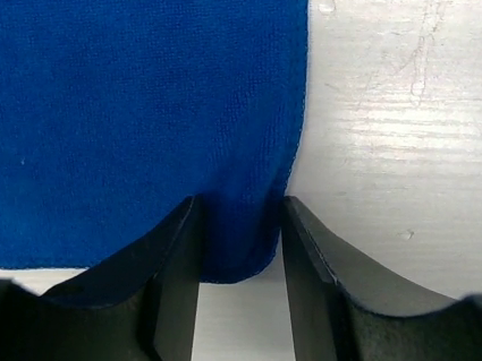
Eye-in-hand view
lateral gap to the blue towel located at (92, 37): left 4.7 centimeters
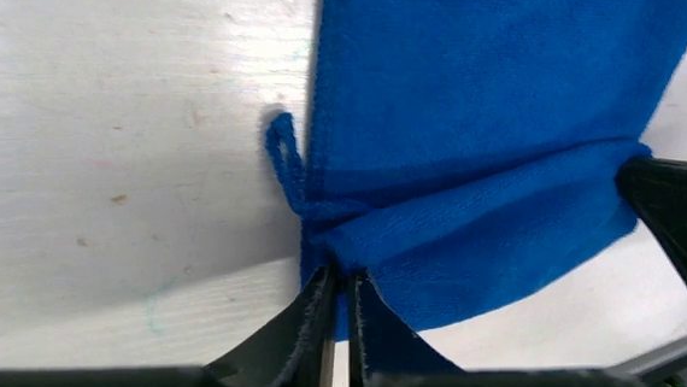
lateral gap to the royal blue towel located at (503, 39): right 5.0 centimeters
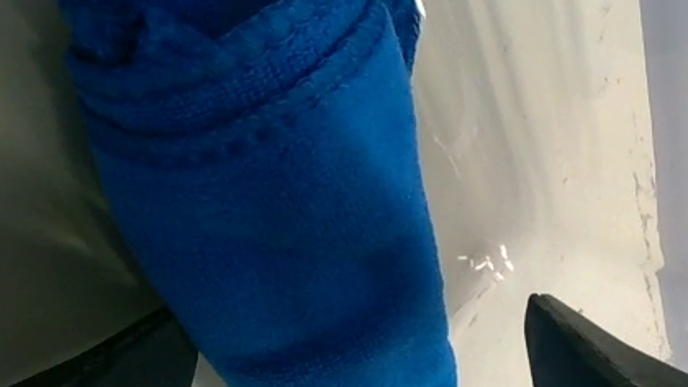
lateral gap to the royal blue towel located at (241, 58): left 1.5 centimeters
